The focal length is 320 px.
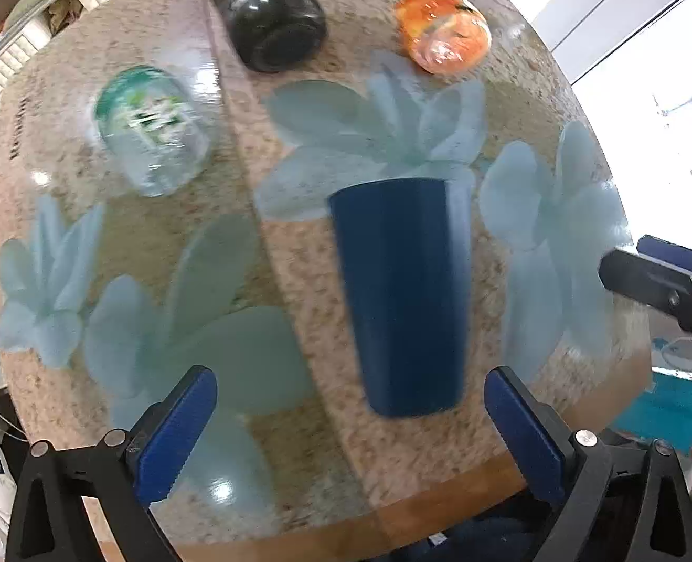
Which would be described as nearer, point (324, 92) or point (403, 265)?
point (403, 265)

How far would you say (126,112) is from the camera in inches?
5.28

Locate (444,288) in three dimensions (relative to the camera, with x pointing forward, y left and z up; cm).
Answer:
(14.4, -4.5, -0.4)

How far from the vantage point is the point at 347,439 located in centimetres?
20.2

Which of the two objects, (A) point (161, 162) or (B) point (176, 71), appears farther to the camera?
(B) point (176, 71)

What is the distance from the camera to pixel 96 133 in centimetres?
19.3

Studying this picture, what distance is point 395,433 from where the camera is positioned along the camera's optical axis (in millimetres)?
205

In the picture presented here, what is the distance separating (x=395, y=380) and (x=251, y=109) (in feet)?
0.669

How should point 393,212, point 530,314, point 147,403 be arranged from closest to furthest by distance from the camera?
1. point 393,212
2. point 147,403
3. point 530,314

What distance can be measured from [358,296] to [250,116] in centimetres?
15.4

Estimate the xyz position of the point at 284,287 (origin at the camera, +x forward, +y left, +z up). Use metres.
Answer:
(0.203, 0.039, -0.004)

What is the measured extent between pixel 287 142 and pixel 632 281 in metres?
0.216

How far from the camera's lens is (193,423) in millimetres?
90

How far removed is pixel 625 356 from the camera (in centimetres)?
22.4

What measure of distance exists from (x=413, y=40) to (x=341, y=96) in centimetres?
6.9

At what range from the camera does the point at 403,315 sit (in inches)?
5.75

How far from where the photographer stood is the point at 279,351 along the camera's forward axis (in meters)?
0.201
